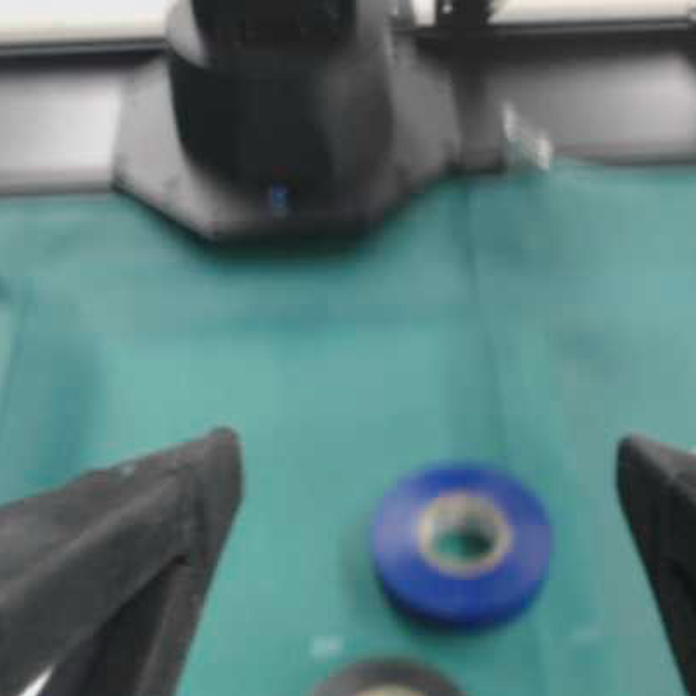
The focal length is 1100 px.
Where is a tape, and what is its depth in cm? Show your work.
Location: (467, 501)
Endpoints: (372, 547), (550, 547)
Apparent span = 550 - 372 = 178 px
Physical span ≈ 7.2 cm
Depth = focal length · physical span / apparent span = 1100 · 7.2 / 178 = 44.5 cm
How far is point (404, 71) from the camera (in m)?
0.700
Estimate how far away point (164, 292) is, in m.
0.585
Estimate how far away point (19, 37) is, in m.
0.745
